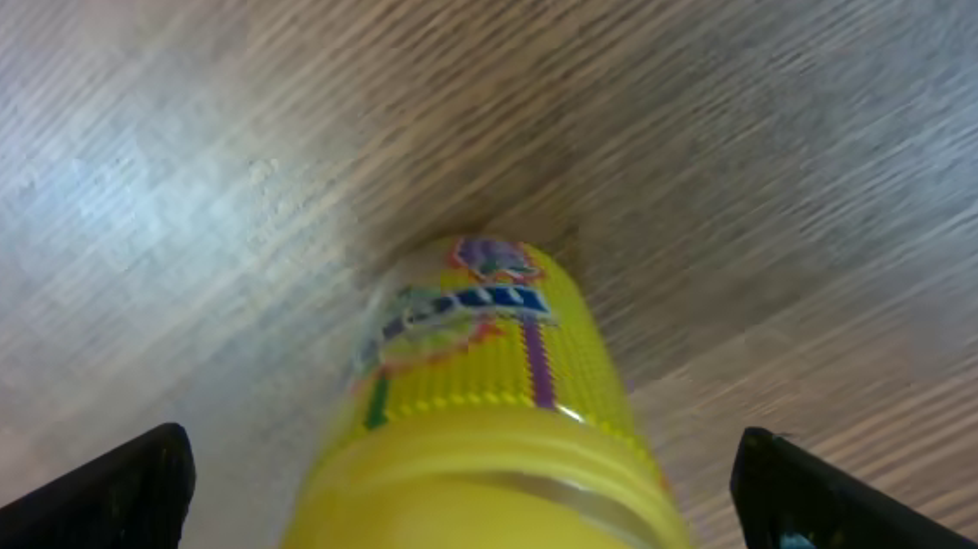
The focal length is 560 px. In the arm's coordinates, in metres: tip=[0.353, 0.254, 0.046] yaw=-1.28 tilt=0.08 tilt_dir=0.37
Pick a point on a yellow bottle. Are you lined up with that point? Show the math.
Yellow bottle: at (481, 377)
Going straight down, the gripper lands at: (465, 305)
Error right in the image: about 0.004 m
Error up in the image: about 0.019 m (measured in the arm's xy plane; from this camera angle, the point appears below the landing spot)
Image right, in the arm's axes = (cos(yaw), sin(yaw)) = (cos(-1.28), sin(-1.28)) = (0.287, -0.958)
Image up, in the arm's axes = (-sin(yaw), cos(yaw)) = (0.958, 0.287)
Move = error right * image right + error up * image up = 0.004 * (0.287, -0.958) + 0.019 * (0.958, 0.287) = (0.019, 0.002) m
Target = tip + move = (0.353, 0.254) + (0.019, 0.002) = (0.372, 0.256) m
Distance to move = sqrt(0.019^2 + 0.002^2) = 0.019 m
Lined up (within 0.02 m)? 0.019 < 0.02, so yes
